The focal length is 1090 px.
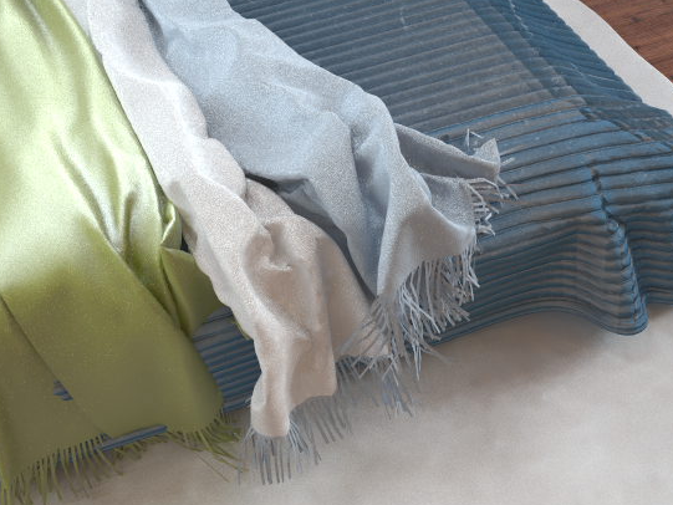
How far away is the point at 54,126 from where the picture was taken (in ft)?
4.97

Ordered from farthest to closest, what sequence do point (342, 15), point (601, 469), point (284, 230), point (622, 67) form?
point (622, 67), point (342, 15), point (601, 469), point (284, 230)

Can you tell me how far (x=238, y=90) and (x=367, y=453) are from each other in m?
0.53

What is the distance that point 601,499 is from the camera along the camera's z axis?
1494 millimetres

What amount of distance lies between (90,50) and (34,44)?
11 centimetres

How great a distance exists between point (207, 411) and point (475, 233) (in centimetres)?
43

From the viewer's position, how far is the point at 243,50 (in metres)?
1.60

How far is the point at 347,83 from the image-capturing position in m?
1.55

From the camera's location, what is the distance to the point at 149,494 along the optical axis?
1.55m

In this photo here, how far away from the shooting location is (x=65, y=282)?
137 centimetres

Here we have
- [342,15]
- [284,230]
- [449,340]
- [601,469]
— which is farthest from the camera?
[342,15]

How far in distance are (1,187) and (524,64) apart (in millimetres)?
809

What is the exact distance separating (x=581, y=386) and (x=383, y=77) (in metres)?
0.53

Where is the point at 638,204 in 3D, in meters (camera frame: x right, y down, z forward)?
(0.43, -0.07, 1.60)

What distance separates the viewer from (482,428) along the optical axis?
1.57 meters

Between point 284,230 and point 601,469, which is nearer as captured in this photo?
point 284,230

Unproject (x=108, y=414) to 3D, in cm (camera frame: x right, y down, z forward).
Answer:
(-30, 21, 149)

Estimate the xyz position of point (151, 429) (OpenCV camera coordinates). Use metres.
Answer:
(-0.25, 0.24, 1.55)

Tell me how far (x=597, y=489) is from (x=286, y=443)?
1.33 ft

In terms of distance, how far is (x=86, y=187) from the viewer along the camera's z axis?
1.43 m

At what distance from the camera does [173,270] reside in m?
1.38

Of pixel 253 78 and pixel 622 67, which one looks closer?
pixel 253 78
